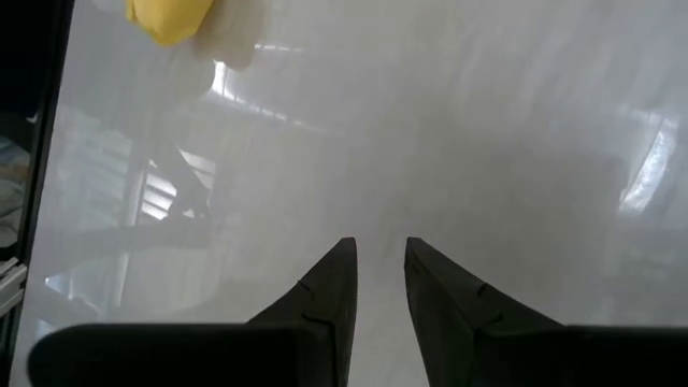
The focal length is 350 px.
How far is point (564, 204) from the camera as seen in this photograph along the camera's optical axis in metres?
0.112

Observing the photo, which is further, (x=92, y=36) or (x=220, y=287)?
(x=92, y=36)

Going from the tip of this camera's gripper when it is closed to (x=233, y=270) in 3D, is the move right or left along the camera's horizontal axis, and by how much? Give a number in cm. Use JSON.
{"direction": "left", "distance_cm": 6.7}

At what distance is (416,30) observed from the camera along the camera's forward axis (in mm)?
132

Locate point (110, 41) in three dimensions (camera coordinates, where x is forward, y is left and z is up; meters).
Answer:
(0.205, 0.142, 0.091)

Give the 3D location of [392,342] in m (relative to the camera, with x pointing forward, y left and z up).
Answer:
(0.136, -0.017, -0.058)

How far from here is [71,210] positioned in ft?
0.725

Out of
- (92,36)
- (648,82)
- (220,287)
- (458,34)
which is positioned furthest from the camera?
(92,36)

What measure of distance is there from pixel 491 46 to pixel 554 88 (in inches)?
1.00

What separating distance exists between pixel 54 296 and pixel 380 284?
0.233 meters

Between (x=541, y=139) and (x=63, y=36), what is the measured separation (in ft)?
0.931

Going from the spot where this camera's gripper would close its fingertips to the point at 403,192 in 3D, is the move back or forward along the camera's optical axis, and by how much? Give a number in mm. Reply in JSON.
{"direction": "forward", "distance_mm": 25}

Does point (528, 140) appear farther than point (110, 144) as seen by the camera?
No

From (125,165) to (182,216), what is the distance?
2.09 inches

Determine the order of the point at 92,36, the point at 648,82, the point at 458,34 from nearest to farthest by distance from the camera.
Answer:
the point at 648,82, the point at 458,34, the point at 92,36

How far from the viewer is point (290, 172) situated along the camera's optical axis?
15.5cm

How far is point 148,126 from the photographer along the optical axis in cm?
19.1

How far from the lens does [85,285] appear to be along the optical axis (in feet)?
0.715

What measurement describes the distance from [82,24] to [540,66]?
0.261 m

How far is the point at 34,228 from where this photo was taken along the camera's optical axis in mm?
237

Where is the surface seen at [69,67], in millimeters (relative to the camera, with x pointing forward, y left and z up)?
(219, 178, 81)

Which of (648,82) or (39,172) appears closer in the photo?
(648,82)

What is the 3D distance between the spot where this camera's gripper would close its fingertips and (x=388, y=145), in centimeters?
4.7

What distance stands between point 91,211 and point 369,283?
18.5 cm

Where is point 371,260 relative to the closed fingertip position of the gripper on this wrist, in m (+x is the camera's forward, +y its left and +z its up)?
(0.031, 0.001, -0.008)

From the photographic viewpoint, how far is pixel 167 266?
0.188 meters

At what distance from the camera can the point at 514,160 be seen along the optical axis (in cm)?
11.8
